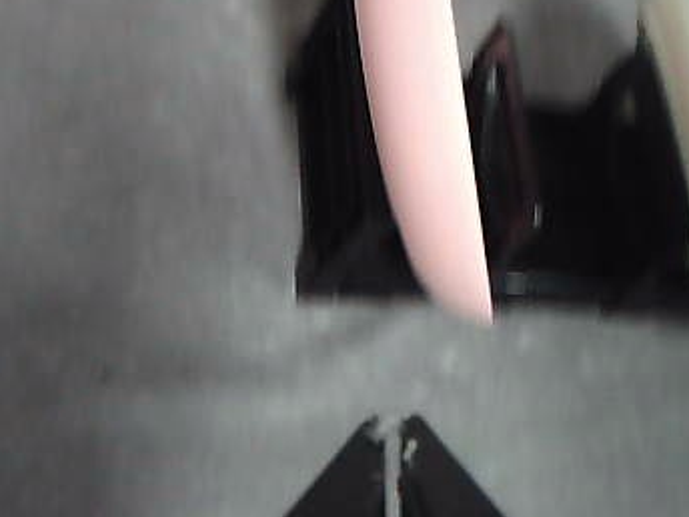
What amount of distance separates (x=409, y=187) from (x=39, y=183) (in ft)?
0.550

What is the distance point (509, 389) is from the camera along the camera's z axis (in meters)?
0.407

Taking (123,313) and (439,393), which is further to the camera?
(439,393)

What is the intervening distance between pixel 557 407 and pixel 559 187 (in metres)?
0.114

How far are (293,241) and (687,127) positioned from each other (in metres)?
0.170

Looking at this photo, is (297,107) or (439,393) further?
(297,107)

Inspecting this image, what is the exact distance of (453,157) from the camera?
0.896ft

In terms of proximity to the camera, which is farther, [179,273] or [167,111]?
[167,111]

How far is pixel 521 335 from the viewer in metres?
0.421

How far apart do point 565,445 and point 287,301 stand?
14.0cm

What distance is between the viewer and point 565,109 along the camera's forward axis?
1.536 ft

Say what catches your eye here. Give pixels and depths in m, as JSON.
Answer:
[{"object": "pink plate", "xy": [417, 49], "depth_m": 0.267}]

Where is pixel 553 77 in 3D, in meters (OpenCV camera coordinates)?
(0.118, -0.102, 0.503)

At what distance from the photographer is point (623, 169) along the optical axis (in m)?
0.442

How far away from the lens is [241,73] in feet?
1.406

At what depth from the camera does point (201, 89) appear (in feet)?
1.368

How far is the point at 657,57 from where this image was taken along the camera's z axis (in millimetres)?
357

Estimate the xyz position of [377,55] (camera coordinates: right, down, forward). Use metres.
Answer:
(0.010, -0.062, 0.277)
